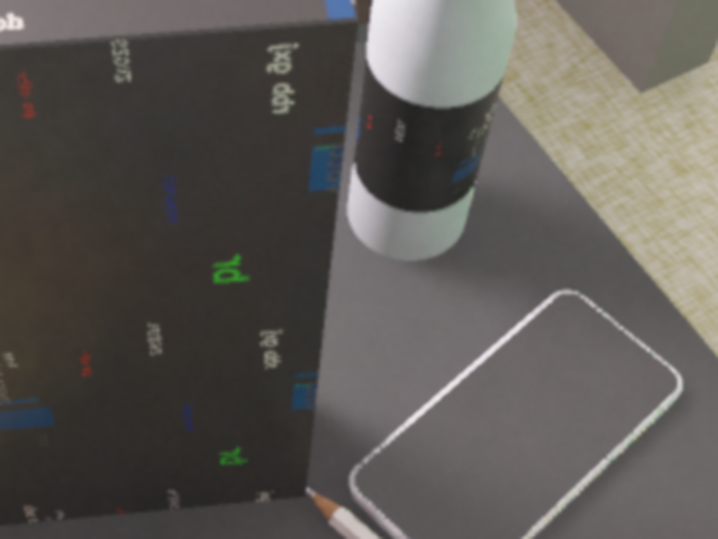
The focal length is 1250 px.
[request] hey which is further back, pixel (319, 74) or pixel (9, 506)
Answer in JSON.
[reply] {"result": "pixel (9, 506)"}
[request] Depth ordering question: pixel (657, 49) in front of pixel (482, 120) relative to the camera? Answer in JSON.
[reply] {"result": false}
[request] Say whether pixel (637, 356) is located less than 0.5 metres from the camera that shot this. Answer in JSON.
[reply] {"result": false}
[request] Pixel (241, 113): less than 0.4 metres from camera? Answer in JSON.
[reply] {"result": true}
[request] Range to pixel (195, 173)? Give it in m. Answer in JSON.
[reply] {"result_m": 0.350}
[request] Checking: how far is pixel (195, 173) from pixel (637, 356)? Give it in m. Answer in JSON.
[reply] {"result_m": 0.314}
